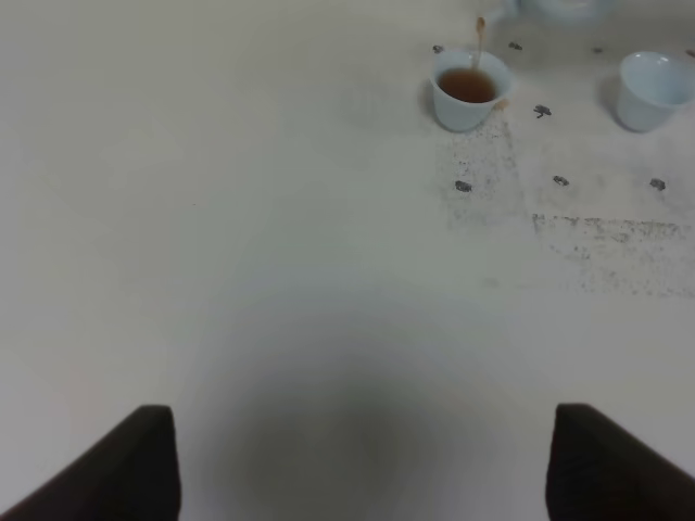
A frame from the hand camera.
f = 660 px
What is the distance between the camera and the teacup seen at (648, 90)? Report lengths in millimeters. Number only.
498
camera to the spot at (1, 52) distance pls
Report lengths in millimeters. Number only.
491
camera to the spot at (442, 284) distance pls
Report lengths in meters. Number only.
0.403
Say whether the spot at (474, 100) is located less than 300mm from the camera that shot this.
no
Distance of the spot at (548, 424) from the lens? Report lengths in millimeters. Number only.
109
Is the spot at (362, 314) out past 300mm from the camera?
yes
